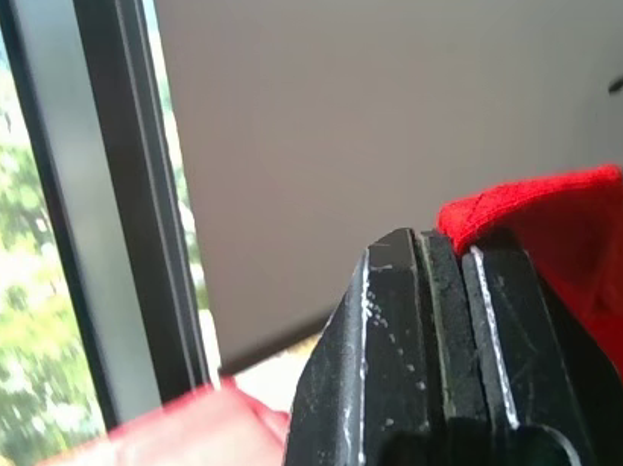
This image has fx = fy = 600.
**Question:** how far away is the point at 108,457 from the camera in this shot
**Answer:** 0.53 metres

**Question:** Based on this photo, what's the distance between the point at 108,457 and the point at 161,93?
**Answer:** 0.34 metres

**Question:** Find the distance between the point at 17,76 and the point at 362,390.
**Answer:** 0.83 metres

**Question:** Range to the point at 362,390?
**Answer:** 0.06 metres

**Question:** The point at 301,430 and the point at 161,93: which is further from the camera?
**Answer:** the point at 161,93

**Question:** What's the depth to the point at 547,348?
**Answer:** 0.06 metres

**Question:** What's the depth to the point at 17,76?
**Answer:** 0.78 metres

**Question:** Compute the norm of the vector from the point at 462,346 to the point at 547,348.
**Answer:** 0.01 metres

